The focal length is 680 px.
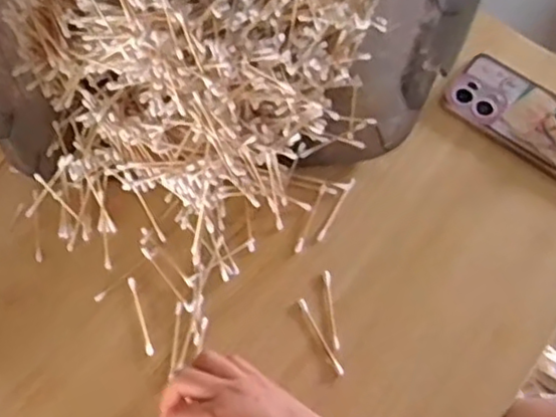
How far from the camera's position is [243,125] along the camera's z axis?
1.982 feet

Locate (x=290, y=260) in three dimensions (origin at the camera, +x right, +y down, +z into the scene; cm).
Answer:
(1.0, 4.7, 61.7)

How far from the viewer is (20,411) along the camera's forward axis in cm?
53.8

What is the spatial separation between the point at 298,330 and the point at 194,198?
0.482ft

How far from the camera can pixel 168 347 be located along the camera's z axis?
22.51 inches

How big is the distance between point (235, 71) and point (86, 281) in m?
0.224

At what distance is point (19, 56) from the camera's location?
58.8cm

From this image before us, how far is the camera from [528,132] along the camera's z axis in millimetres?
683

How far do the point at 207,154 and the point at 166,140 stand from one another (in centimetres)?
4.1

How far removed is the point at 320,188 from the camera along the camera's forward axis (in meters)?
0.645

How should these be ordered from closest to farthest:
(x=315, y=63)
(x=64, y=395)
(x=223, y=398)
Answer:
(x=223, y=398) → (x=64, y=395) → (x=315, y=63)

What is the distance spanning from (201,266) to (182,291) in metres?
0.028

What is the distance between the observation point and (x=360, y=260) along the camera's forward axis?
62.7 centimetres

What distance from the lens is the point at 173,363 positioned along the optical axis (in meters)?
0.566

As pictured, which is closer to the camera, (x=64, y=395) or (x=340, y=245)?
(x=64, y=395)

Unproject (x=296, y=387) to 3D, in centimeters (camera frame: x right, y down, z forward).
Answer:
(1.4, 14.6, 55.7)

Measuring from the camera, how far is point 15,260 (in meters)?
0.593

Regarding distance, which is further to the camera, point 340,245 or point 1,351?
point 340,245

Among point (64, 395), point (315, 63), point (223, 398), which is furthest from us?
point (315, 63)

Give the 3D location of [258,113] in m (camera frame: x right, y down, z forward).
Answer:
(-0.018, -0.086, 0.617)

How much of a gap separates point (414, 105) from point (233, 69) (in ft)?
0.523

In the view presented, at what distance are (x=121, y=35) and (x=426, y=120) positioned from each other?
31.0cm
